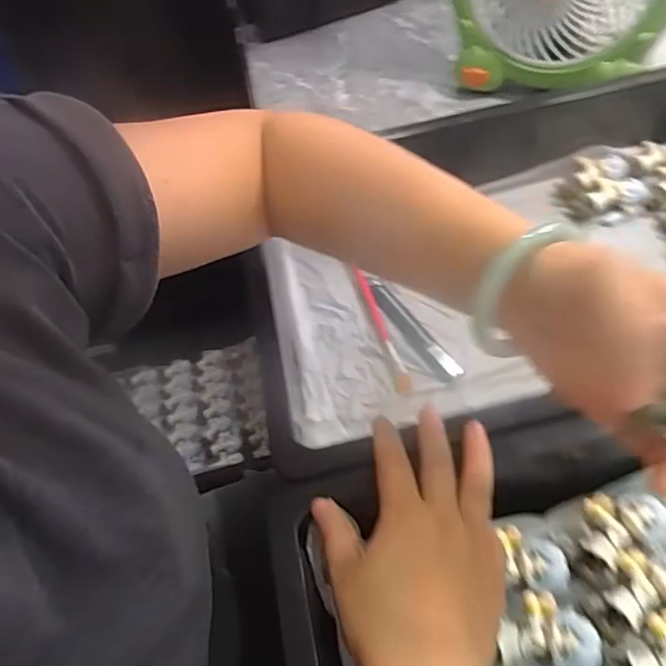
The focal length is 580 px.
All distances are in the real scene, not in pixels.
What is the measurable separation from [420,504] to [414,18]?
0.762 metres

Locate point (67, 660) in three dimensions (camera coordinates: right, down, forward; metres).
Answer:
(-0.101, 0.124, 0.221)

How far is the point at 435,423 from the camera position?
32.5 cm

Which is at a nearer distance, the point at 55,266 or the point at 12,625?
the point at 12,625

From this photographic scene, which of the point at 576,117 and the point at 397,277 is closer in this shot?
the point at 397,277

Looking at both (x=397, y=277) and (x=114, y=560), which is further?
(x=397, y=277)

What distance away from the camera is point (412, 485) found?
0.292 m

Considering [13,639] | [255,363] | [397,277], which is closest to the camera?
[13,639]

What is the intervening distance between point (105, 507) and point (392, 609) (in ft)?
0.422

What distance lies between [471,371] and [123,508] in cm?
28.8

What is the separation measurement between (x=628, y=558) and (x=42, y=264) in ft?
1.099

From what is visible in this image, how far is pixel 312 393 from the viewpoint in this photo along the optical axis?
1.498ft

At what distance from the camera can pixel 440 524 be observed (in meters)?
0.276

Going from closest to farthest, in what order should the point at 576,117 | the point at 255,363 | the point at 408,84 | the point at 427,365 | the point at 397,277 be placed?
the point at 397,277
the point at 427,365
the point at 576,117
the point at 408,84
the point at 255,363

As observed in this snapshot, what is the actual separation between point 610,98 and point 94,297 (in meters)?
0.544

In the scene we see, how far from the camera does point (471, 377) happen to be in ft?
1.488

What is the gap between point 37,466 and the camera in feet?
0.755

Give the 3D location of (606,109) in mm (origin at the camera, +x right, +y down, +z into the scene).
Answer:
(279, -228, 595)

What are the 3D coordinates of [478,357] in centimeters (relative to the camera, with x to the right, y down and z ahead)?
(11.6, 2.0, 46.6)

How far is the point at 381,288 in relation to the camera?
522mm

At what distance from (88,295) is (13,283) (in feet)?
0.201

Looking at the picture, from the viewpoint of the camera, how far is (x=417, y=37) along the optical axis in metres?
0.803

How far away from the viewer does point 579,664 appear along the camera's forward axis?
291 millimetres
